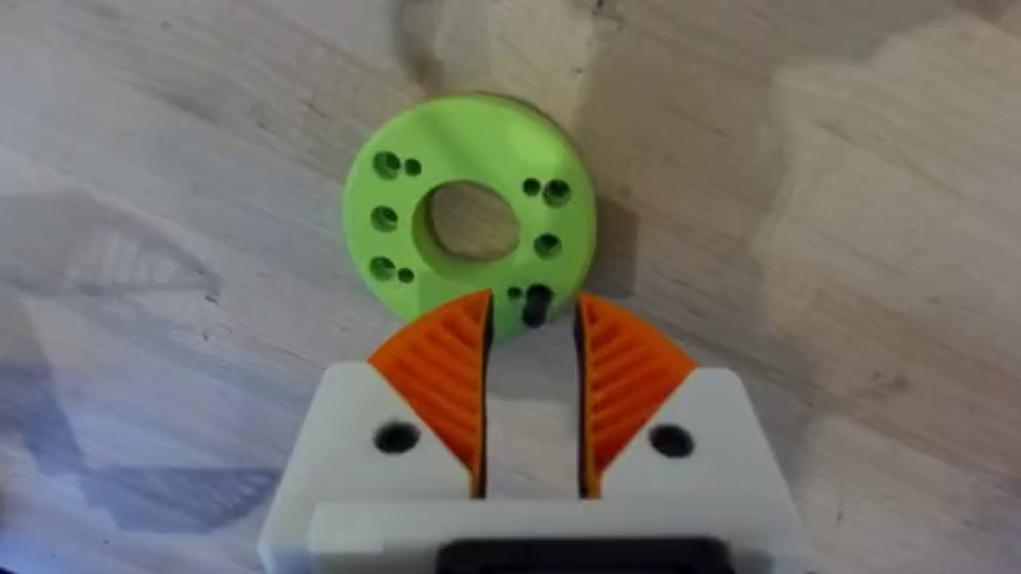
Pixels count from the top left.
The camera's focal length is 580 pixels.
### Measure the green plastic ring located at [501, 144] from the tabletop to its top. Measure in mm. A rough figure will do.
21 mm.

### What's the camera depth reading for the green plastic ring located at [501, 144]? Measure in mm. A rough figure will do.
189 mm.

